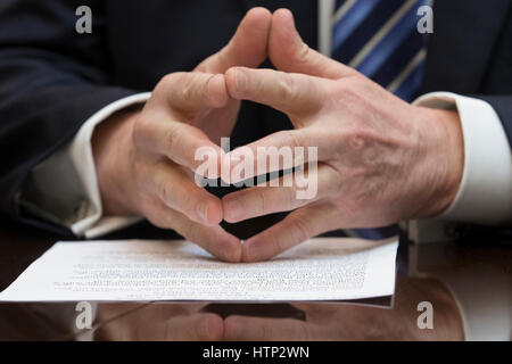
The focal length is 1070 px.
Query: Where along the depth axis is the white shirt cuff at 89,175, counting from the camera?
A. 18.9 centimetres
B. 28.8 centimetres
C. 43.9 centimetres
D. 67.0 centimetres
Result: D
